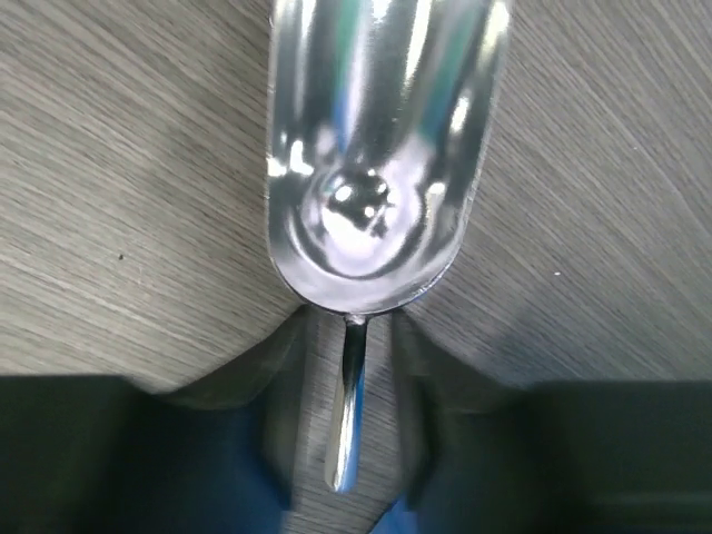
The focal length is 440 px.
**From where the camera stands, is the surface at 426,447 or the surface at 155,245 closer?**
The surface at 426,447

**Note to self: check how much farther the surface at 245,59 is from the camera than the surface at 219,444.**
~0.074 m

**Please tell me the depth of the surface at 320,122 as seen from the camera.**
~0.118 m

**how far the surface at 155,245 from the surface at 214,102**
~0.049 m

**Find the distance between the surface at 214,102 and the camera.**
~0.135 m

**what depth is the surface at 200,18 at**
~0.128 m

